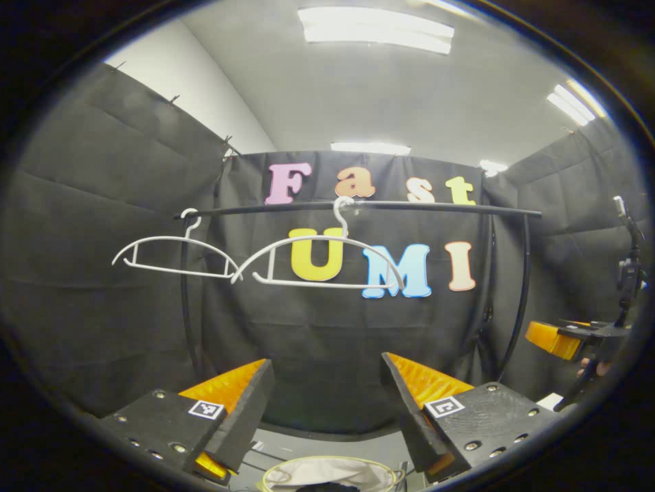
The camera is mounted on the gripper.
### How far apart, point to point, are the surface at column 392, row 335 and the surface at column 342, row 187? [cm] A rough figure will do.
101 centimeters

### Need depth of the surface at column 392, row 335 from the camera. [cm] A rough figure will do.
101 centimeters

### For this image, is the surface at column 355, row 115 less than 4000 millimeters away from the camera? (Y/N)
Y

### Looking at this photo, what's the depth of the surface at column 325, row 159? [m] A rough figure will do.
1.37 meters

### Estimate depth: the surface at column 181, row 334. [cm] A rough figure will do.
87 centimeters

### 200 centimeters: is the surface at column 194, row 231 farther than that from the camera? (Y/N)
N

